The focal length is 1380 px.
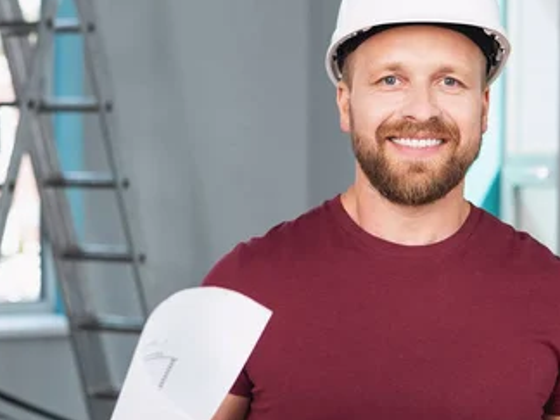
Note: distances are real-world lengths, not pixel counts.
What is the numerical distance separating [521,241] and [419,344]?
0.54ft

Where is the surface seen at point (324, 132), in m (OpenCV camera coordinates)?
(0.15, -0.26, 4.60)

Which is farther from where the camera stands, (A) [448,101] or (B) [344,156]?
(B) [344,156]

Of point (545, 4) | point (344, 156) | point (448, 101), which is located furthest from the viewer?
point (344, 156)

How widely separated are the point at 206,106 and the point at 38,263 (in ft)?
2.83

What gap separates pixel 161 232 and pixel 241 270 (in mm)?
3499

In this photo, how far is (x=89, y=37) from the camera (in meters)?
4.03

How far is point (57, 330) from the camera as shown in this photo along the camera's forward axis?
467cm

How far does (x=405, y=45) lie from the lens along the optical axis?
1.18m

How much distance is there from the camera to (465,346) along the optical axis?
1216 millimetres

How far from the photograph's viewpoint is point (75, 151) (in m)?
4.76

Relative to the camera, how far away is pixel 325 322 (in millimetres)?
1241

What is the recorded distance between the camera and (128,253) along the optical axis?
3.98 m

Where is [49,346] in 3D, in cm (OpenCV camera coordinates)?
(-78, 46, 469)

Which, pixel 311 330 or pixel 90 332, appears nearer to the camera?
pixel 311 330

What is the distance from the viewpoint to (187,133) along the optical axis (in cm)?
479

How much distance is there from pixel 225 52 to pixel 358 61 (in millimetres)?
3641

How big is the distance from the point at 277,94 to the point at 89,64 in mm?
1068

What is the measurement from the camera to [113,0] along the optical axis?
4.70 metres

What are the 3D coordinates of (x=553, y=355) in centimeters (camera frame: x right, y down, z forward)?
(25, 13, 123)

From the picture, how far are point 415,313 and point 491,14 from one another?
0.27m

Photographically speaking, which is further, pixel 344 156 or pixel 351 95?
pixel 344 156

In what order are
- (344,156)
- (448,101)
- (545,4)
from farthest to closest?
1. (344,156)
2. (545,4)
3. (448,101)
